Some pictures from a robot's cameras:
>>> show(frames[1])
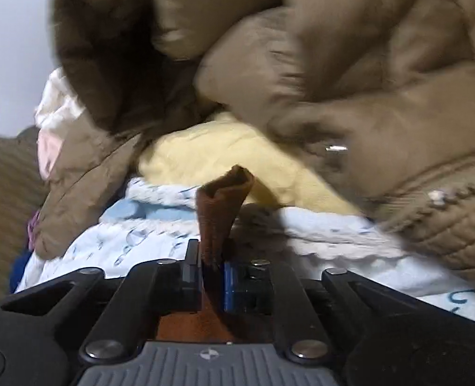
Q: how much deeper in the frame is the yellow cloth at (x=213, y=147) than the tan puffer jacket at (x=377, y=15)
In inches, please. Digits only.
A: 4.6
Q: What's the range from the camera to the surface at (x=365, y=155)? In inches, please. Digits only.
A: 3.6
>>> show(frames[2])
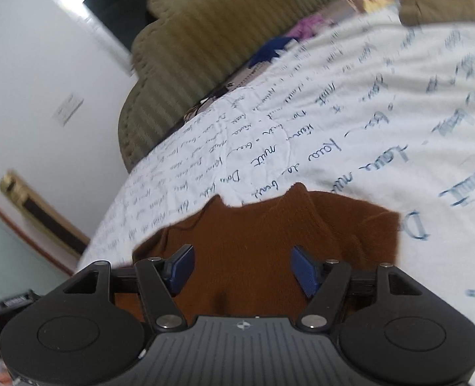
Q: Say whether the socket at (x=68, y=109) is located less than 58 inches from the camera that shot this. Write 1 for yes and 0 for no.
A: 1
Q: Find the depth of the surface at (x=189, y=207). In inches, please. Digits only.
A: 15.1
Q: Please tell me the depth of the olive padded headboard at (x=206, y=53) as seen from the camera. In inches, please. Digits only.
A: 48.8
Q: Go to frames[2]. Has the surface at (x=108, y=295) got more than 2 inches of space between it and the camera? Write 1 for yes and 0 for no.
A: 1
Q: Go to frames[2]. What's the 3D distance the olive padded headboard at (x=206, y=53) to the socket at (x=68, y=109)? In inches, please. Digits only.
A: 32.8
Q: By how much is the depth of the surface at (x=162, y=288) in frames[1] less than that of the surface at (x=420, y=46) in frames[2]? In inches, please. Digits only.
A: 4.6
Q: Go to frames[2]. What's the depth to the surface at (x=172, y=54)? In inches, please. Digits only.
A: 45.9
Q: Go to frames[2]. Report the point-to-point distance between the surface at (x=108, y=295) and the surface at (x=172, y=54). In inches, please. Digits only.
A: 55.0
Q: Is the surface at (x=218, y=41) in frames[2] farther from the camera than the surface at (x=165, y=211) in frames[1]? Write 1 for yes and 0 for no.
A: 1
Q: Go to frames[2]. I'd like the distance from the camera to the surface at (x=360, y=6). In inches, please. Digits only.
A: 22.4
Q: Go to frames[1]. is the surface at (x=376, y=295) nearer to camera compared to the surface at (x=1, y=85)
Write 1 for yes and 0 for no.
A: 1
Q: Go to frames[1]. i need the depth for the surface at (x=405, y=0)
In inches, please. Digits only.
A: 3.3
